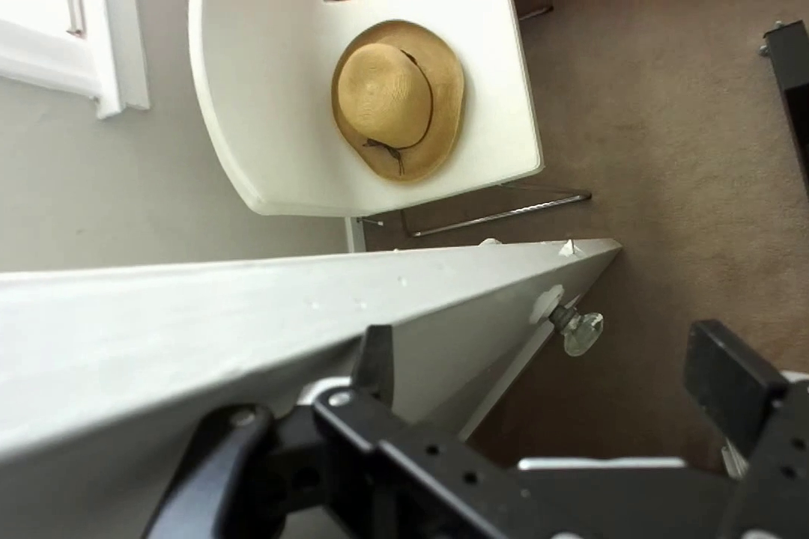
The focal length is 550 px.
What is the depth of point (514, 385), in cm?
165.7
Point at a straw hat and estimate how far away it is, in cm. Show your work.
Location: (396, 79)
Edge pixels: (352, 146), (450, 48)
Size in the image = √((450 − 352)² + (146 − 48)²) = 139 px
Real size ≈ 28.2 cm
Depth = focal length × real size / size in the image = 550 × 28.2 / 139 = 111.6 cm
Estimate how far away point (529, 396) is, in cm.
164.0
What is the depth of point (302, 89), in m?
1.105
